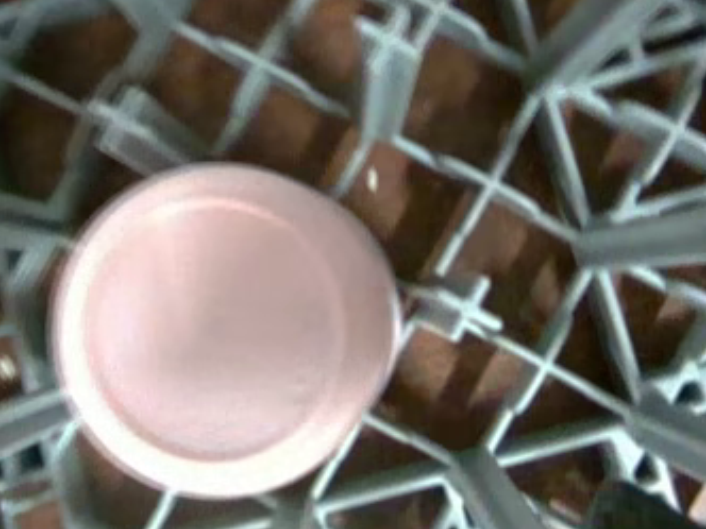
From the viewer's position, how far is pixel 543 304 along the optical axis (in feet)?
0.723

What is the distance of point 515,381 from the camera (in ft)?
0.691

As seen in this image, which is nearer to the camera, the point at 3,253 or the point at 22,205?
the point at 22,205

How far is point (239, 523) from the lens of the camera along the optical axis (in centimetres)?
20.4

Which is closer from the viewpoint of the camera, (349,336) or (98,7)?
(349,336)

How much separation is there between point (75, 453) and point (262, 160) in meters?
0.110

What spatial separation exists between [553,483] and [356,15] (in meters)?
0.158

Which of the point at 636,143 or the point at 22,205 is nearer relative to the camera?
the point at 22,205

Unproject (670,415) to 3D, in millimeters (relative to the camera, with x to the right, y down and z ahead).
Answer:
(84, 40, 193)

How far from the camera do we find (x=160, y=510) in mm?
207

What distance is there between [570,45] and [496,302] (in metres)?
0.079

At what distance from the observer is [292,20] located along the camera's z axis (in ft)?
0.690

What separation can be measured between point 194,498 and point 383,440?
0.061 meters

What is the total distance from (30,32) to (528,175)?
163mm

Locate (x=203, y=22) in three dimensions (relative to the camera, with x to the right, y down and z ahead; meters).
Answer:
(-0.049, -0.079, 0.221)

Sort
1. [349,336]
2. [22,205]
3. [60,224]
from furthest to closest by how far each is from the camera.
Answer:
[60,224] > [22,205] > [349,336]

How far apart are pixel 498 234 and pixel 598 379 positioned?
5.2 centimetres

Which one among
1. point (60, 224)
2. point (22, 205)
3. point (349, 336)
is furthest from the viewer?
point (60, 224)

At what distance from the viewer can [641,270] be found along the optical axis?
20.6 cm

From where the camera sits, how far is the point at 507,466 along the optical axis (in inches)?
8.52

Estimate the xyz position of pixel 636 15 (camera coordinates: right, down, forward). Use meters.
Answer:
(0.059, -0.052, 0.150)

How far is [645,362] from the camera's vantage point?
0.218 metres

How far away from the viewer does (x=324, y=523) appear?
0.206 meters
